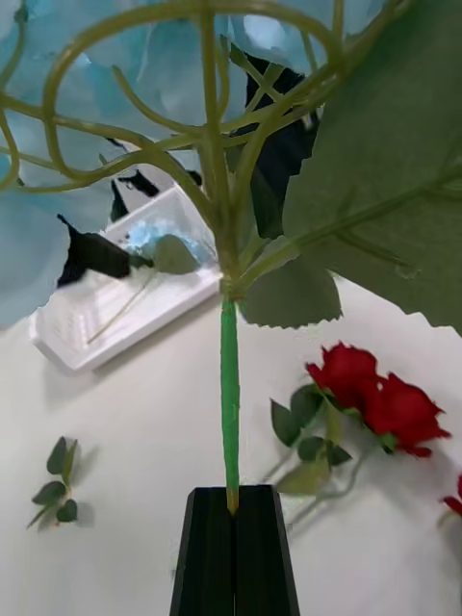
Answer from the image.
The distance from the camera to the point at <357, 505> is 37.1 cm.
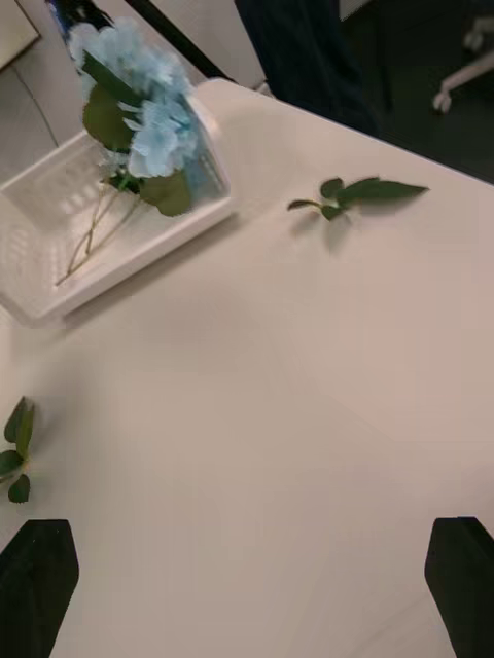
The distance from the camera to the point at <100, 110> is 53.8 cm.
